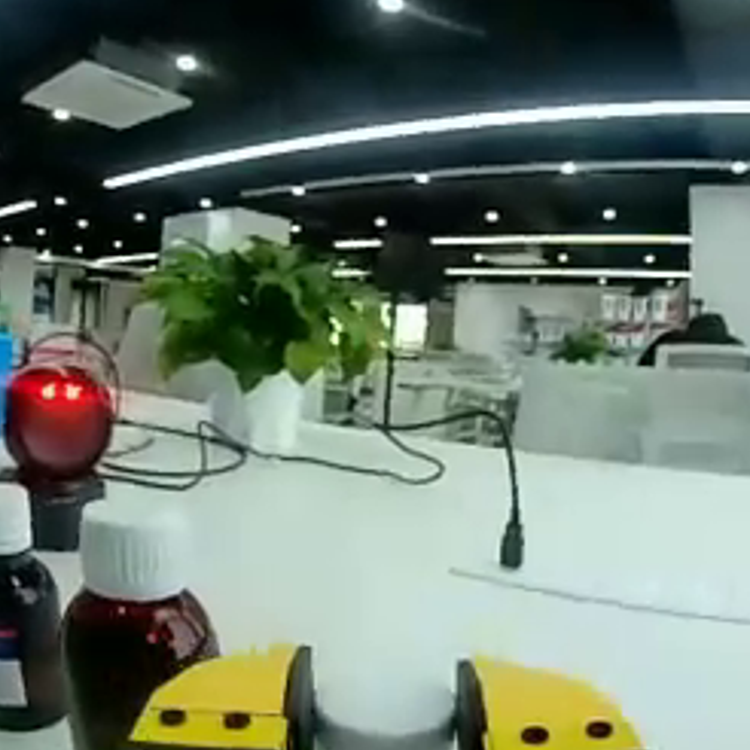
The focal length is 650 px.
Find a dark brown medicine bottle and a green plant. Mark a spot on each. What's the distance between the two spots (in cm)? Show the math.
Dark brown medicine bottle: pixel (1, 586), depth: about 19.7 cm
Green plant: pixel (260, 309), depth: about 85.8 cm
Gap in the image plane: about 15.0 cm
Depth gap = 85.8 - 19.7 = 66.1 cm
Total distance = sqrt(gap in the image plane^2 + depth gap^2) = sqrt(15.0^2 + 66.1^2) = 67.8 cm
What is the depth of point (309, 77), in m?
3.87
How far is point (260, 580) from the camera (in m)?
0.42
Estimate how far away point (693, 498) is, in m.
0.72
